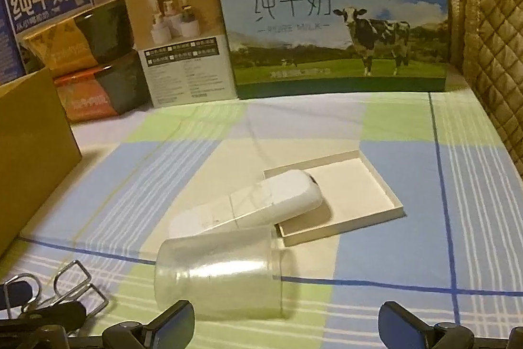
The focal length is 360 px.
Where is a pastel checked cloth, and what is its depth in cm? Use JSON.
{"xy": [468, 256], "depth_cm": 21.3}
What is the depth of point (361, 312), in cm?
19.5
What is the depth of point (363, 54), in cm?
39.2
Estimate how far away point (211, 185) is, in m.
0.309
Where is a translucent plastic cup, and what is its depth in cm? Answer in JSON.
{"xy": [230, 273], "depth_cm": 19.5}
